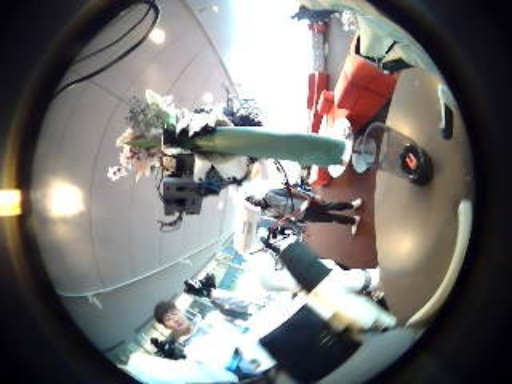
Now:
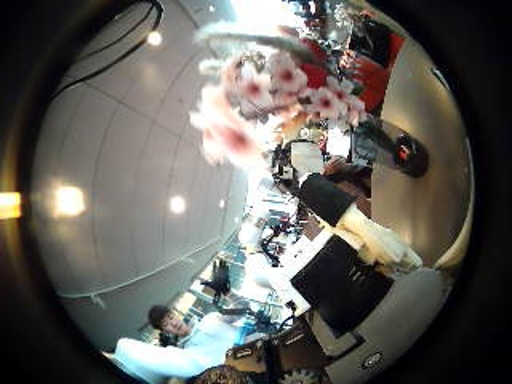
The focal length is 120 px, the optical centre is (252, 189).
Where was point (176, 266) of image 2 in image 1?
[175, 266]
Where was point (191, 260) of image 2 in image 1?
[189, 261]
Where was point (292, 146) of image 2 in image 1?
hidden
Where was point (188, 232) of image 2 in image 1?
[186, 234]
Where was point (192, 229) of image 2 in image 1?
[191, 230]
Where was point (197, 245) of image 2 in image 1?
[195, 247]
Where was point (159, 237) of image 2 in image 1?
[157, 238]
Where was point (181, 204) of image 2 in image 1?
hidden
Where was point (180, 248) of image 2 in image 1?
[178, 250]
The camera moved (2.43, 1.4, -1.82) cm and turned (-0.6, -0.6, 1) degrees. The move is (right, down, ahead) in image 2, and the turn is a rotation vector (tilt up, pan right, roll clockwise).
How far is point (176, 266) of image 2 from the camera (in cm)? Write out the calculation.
Match in image 1: (175, 266)
Lens distortion: too large to triangulate
Depth by eye ≈ 171.6 cm
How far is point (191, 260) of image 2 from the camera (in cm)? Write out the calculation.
Match in image 1: (189, 261)
Lens distortion: too large to triangulate
Depth by eye ≈ 211.0 cm
